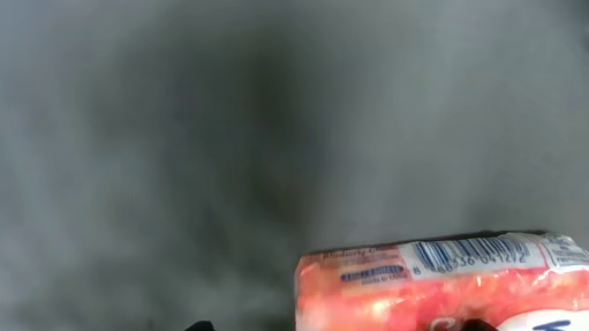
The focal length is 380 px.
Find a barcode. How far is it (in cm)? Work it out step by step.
Pixel: (446, 255)
Opposite edges: (418, 258), (530, 249)
Span in the image = √((530 − 418)² + (258 − 249)²) = 112 px
True span ≈ 2.7 cm
Depth = focal length × true span / span in the image = 380 × 2.7 / 112 = 9.2 cm
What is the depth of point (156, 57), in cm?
7.4
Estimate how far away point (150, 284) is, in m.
0.101
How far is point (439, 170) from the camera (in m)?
0.090
